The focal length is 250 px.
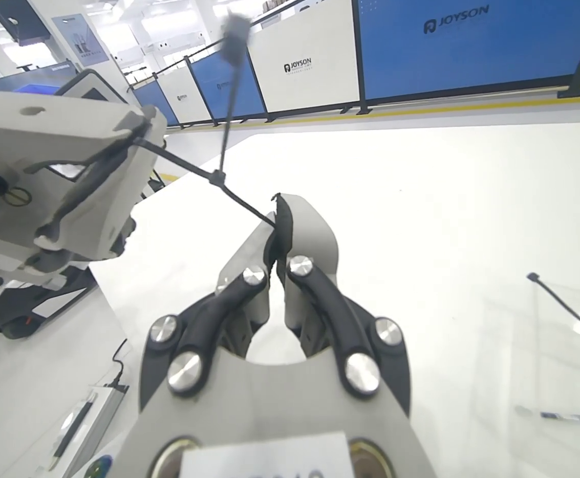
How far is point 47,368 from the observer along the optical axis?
45.97 inches

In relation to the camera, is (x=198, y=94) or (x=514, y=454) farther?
(x=198, y=94)

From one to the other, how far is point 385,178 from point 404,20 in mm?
2168

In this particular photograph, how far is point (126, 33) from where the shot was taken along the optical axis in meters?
4.17

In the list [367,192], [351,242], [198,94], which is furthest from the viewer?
[198,94]

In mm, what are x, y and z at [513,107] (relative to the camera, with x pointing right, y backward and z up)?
(1534, -1542, 912)

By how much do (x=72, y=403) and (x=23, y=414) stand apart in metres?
0.26

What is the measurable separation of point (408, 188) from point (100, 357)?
1493 millimetres

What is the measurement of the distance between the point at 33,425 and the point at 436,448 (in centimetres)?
158.9

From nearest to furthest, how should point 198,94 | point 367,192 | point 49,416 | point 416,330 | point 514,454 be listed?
point 514,454, point 416,330, point 367,192, point 49,416, point 198,94

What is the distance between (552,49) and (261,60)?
2.41 m

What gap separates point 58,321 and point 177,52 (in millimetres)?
5642

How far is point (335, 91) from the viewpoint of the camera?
2281 mm

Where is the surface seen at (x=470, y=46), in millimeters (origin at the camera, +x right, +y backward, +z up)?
(1310, -1570, 1400)

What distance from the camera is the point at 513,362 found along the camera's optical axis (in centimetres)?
17.1

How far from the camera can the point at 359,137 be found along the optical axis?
0.49 metres

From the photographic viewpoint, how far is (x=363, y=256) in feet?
0.88

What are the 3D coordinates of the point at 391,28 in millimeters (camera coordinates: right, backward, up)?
(822, -1700, 1701)

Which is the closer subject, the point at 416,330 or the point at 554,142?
the point at 416,330

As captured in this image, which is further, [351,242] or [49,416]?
[49,416]

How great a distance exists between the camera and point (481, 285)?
0.21 meters

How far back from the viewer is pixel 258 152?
60.0 centimetres

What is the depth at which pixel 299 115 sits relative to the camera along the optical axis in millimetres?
2682
